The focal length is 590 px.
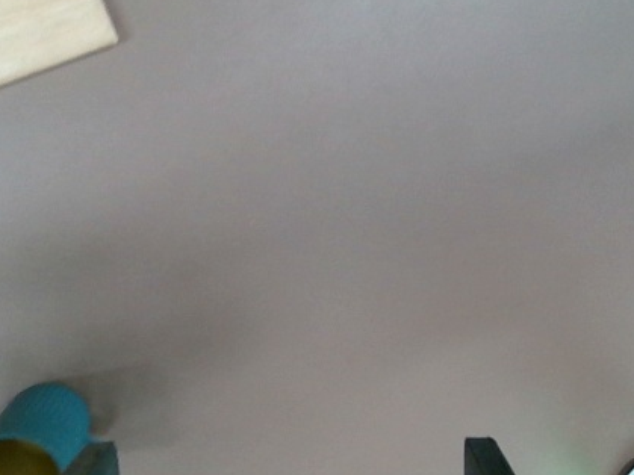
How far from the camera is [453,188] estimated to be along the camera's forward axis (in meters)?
0.561

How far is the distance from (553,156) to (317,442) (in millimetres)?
374

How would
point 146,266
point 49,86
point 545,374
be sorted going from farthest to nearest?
point 545,374
point 146,266
point 49,86

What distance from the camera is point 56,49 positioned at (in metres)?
0.486

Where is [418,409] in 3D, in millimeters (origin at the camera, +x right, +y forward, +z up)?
(106, 610, -180)

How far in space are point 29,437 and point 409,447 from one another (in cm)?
36.5

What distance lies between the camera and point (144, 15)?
49.8 centimetres

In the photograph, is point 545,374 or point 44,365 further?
point 545,374

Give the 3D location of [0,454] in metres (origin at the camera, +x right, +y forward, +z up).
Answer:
(-0.276, 0.514, -0.190)

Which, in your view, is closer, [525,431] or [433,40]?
[433,40]

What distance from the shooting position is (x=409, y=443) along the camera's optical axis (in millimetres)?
618

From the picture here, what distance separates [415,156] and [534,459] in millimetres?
366

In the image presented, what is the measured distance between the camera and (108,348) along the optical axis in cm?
55.8

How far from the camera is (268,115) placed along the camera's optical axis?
1.732ft

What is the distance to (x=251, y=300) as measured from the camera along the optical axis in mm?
564

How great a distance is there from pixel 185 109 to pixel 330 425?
1.127ft

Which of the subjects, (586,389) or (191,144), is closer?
(191,144)

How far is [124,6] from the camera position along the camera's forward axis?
0.495 metres

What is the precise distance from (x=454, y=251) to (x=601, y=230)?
6.16 inches

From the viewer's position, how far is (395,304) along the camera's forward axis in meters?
0.581

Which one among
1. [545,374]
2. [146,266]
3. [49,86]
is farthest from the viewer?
[545,374]

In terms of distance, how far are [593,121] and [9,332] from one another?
0.589m

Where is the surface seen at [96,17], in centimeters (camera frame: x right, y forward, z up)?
(-18.2, 48.5, 18.2)
